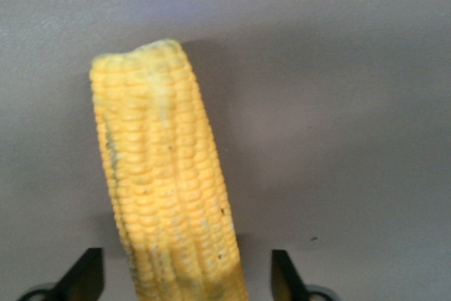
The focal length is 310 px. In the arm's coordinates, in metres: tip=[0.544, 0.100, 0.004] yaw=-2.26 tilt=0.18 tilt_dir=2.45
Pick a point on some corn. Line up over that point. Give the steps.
Corn: at (166, 185)
Spot straight below the gripper: (189, 258)
Error right in the image ≈ -0.007 m
Error up in the image ≈ 0.054 m
Image right, in the arm's axes = (cos(yaw), sin(yaw)) = (cos(-2.26), sin(-2.26)) = (-0.636, -0.772)
Image up, in the arm's axes = (-sin(yaw), cos(yaw)) = (0.772, -0.636)
Move = error right · image right + error up · image up = -0.007 · (-0.636, -0.772) + 0.054 · (0.772, -0.636) = (0.046, -0.029) m
Target = tip + move = (0.544, 0.100) + (0.046, -0.029) = (0.590, 0.071) m
Length of the move = √(0.046² + (-0.029)²) = 0.054 m
Lined up already (within 0.02 m)? 0.054 ≥ 0.02, so no
